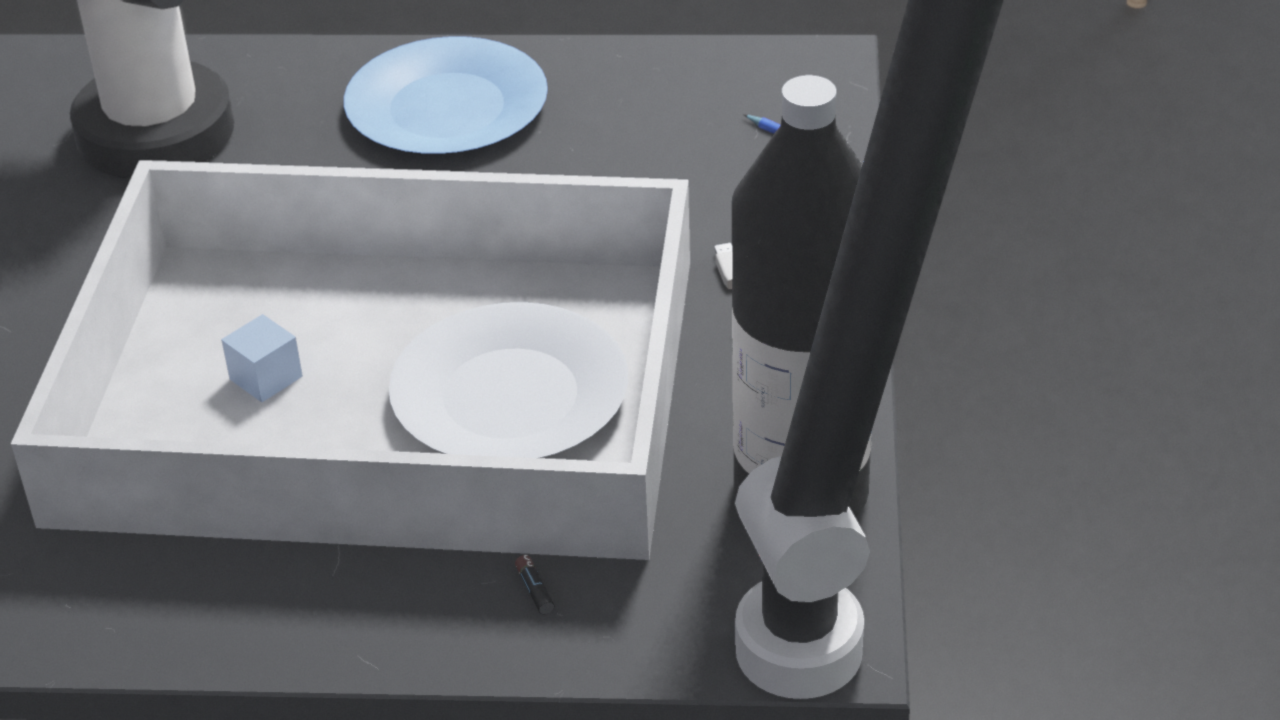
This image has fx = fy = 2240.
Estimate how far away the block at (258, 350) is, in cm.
154.4
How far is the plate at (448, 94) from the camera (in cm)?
177.7
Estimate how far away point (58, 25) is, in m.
3.258
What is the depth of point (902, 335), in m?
2.679
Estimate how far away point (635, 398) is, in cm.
152.6
